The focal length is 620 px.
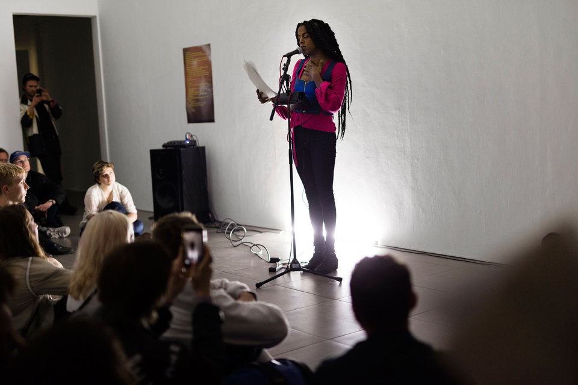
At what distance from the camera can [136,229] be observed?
540 centimetres

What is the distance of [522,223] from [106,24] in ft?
20.7

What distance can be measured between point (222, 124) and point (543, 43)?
3620 mm

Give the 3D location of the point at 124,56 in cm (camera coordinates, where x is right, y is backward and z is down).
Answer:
(-212, -809, -176)

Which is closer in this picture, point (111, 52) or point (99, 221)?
point (99, 221)

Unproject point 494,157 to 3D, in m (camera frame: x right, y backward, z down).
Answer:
(1.40, -4.27, -0.24)

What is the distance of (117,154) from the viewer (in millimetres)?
8570

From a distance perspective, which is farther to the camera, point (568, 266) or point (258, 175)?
point (258, 175)

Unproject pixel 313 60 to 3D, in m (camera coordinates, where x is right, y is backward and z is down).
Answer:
(0.16, -4.02, -0.85)

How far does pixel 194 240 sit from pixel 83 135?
8892 millimetres

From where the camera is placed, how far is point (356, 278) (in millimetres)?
1468

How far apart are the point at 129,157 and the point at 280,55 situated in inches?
130

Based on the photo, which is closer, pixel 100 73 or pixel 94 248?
pixel 94 248

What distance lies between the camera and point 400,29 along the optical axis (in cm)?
472

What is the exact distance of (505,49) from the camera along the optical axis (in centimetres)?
412

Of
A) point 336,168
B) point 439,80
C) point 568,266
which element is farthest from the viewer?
point 336,168

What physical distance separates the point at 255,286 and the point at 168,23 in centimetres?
428

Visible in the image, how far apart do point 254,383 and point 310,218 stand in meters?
2.68

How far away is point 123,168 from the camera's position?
845 centimetres

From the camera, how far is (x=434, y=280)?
3965 millimetres

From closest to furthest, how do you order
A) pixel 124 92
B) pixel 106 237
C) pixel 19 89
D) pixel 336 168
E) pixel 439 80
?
pixel 106 237
pixel 439 80
pixel 336 168
pixel 124 92
pixel 19 89

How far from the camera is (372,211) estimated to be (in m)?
5.10

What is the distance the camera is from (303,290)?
3.86 meters
